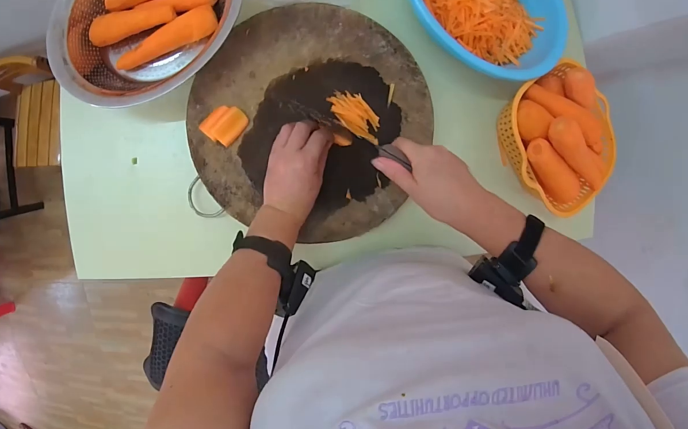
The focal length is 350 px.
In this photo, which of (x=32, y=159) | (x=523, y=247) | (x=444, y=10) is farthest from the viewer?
(x=32, y=159)

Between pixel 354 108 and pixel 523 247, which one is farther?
pixel 354 108

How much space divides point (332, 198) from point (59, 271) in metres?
1.342

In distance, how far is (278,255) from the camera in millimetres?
390

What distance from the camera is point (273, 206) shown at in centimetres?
42.6

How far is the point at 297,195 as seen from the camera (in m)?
0.418

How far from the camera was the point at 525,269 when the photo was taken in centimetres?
32.1

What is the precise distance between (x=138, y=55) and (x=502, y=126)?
1.871ft

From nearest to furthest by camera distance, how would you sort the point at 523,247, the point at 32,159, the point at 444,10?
the point at 523,247, the point at 444,10, the point at 32,159

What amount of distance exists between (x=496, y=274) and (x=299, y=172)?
0.256 metres

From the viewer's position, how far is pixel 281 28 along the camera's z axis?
1.432 ft

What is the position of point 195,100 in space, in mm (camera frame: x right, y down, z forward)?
(-200, -158, 433)

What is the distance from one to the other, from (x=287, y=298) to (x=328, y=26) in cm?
36.9

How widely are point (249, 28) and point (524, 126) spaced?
1.344 ft

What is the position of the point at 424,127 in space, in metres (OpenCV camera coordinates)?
(0.116, -0.123, 0.485)

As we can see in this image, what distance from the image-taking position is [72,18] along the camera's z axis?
1.142 feet

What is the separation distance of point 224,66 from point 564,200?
565 mm

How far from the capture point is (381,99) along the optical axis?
0.472m

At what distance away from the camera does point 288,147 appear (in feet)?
1.364

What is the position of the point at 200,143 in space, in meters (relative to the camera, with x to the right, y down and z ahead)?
(-0.192, -0.096, 0.441)

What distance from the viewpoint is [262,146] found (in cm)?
46.1

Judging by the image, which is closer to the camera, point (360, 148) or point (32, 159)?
point (360, 148)
